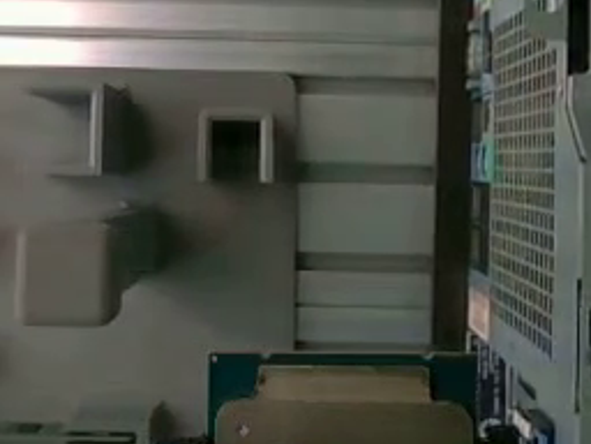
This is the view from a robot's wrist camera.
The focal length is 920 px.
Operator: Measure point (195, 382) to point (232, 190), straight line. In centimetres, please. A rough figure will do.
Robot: approx 9 centimetres
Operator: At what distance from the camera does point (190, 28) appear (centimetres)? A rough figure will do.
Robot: It's 41 centimetres away.
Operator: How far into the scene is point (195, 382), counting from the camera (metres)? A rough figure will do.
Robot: About 0.42 metres.
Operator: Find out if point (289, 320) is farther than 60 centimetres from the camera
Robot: No.
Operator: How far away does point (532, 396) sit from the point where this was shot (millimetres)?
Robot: Roughly 299 millimetres from the viewpoint.
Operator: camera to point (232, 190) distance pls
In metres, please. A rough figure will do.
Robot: Roughly 0.41 metres from the viewpoint.
